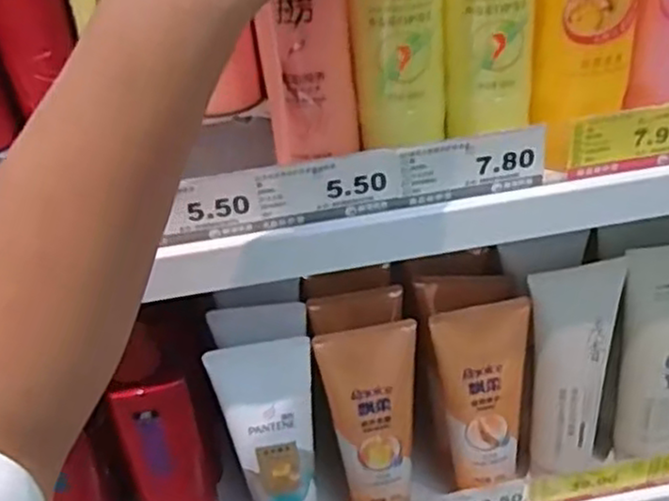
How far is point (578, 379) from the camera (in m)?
0.537
